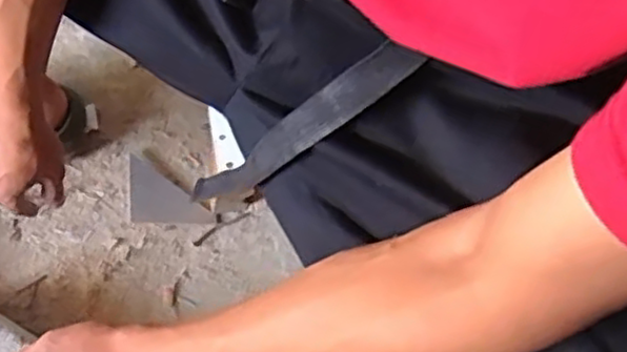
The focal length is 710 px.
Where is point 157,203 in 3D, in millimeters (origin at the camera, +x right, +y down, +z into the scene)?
(-178, 31, 791)

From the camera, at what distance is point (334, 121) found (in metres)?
0.43

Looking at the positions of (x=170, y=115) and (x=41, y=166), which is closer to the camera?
(x=41, y=166)

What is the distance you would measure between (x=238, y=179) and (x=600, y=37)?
284 millimetres

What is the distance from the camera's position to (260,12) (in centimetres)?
44.8

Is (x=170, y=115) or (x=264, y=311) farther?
(x=170, y=115)

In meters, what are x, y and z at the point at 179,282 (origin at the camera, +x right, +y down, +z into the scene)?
(-0.149, 0.118, 0.774)

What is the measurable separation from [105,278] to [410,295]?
0.49 metres

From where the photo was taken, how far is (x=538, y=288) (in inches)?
12.46

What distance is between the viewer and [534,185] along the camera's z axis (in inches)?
12.54

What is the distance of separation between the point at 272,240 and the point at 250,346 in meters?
0.40

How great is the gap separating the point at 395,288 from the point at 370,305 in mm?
15

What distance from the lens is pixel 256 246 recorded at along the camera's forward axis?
79.9 centimetres

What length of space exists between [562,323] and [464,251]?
0.05m

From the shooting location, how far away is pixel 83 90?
807mm

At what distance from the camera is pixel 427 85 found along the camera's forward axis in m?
0.45

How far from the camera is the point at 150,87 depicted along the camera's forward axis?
2.685 feet

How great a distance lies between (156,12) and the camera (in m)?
0.47

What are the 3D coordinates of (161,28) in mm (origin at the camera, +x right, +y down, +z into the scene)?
(-106, -102, 484)

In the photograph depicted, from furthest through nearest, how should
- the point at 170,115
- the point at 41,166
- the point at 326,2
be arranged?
the point at 170,115, the point at 41,166, the point at 326,2

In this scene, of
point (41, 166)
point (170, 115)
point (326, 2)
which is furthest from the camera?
point (170, 115)

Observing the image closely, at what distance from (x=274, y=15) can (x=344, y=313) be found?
0.18 meters
